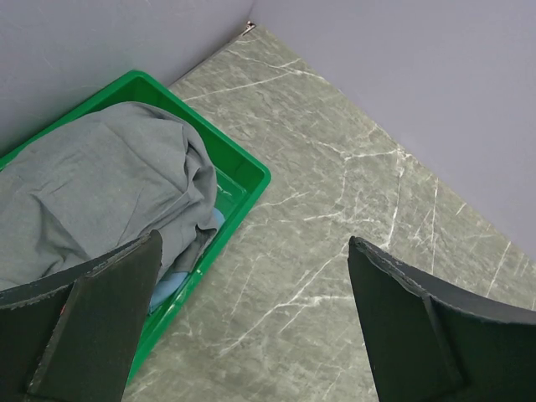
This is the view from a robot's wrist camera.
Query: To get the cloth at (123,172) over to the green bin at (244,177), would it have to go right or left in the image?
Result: Right
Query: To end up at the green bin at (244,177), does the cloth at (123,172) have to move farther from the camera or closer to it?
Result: Farther
